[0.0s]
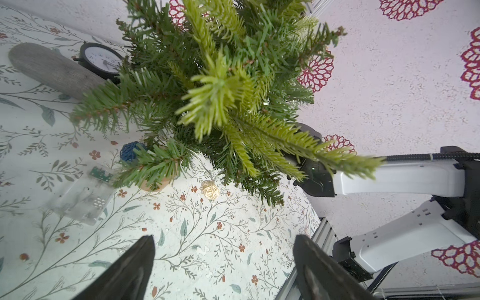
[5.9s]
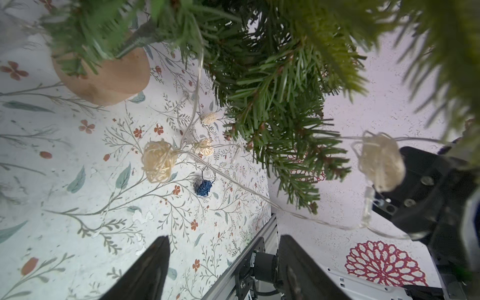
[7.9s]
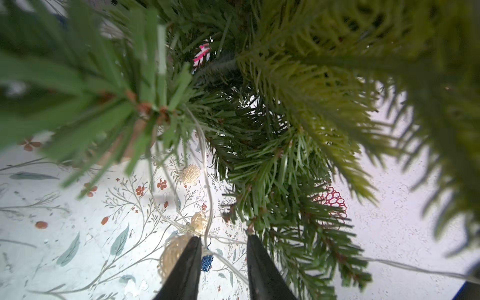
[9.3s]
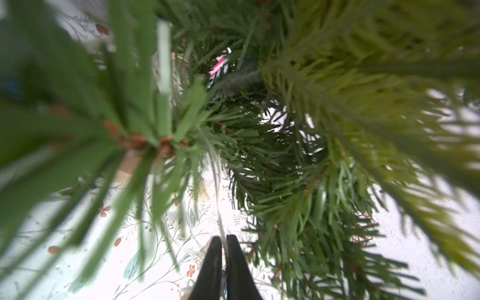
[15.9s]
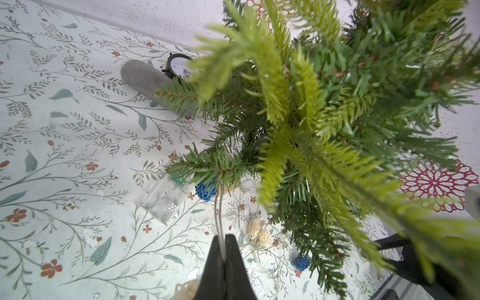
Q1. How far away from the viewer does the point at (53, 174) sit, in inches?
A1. 9.5

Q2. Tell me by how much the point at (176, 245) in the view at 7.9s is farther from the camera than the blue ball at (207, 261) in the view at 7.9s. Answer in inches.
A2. 7.0

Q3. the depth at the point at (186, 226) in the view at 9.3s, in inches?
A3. 9.3

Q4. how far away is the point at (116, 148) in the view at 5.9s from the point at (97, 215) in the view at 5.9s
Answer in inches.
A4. 2.8

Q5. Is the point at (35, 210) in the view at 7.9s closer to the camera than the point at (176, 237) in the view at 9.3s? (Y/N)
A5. Y

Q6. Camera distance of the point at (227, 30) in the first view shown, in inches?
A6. 4.7

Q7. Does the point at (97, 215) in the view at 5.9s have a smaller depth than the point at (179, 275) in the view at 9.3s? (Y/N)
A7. Y

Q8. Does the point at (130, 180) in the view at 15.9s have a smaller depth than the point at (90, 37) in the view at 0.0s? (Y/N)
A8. Y

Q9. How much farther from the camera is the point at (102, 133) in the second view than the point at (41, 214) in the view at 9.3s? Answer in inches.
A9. 2.3

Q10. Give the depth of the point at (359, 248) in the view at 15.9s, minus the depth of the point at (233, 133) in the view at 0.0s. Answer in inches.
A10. -1.8

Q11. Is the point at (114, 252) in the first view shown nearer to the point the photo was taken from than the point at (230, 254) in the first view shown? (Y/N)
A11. Y

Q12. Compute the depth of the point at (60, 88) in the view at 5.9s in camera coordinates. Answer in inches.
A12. 6.6

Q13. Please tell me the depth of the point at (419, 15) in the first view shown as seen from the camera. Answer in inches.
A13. 22.4

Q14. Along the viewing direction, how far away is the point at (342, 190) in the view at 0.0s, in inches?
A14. 13.1

